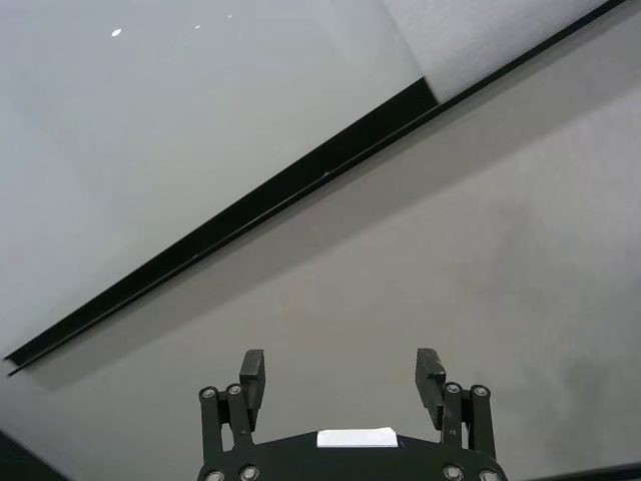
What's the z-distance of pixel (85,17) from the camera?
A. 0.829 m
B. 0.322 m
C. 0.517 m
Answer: C
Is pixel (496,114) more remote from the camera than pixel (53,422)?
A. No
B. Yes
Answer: A
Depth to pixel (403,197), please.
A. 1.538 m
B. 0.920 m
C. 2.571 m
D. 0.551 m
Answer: D
